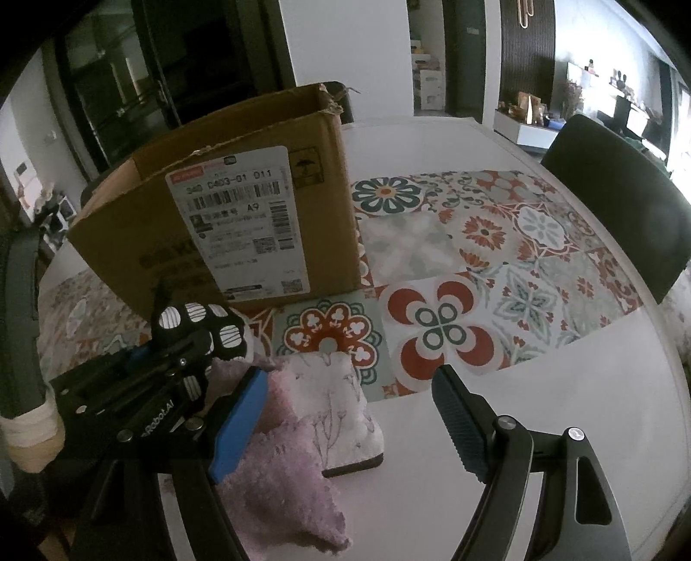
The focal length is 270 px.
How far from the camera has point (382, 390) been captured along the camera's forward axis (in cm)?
18.2

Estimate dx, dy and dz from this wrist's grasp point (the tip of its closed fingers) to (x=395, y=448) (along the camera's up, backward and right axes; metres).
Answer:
(-0.064, -0.027, 0.030)

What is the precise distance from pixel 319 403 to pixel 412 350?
8.4 centimetres

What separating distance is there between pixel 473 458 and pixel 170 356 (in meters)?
0.156

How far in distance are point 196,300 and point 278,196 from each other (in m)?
0.127

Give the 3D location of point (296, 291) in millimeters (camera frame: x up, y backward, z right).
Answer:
(5, -218, -44)

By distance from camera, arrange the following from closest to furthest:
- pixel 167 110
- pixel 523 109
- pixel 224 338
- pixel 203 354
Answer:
1. pixel 203 354
2. pixel 224 338
3. pixel 167 110
4. pixel 523 109

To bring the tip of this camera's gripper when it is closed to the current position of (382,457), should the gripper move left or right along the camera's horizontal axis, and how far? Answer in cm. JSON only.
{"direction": "right", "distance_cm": 2.0}

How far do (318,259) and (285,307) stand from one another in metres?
0.066

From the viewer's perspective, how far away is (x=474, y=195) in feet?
1.006

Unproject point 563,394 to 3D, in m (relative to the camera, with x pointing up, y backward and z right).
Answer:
(-0.078, -0.152, 0.172)

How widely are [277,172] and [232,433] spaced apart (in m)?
0.127

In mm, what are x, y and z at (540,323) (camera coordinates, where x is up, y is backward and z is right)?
(-23, -192, 169)

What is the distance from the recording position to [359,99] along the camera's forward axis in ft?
3.610

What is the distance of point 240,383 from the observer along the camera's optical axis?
0.099 m

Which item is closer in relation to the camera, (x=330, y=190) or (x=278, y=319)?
(x=330, y=190)

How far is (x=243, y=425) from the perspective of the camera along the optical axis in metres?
0.085

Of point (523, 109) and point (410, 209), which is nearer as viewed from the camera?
point (410, 209)

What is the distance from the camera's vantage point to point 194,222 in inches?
5.69

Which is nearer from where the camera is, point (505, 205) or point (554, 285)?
point (554, 285)

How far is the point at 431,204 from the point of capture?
30.0 centimetres

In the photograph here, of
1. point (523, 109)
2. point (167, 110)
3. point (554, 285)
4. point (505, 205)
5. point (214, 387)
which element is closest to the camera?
point (214, 387)

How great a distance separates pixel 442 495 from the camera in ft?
0.429

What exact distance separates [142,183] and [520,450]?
212 millimetres

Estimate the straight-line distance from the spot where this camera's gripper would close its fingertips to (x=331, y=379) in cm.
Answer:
3.7

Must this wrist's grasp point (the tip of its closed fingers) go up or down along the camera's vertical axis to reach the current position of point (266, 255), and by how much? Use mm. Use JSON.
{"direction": "up", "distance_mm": 66}

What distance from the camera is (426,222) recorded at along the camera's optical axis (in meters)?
0.281
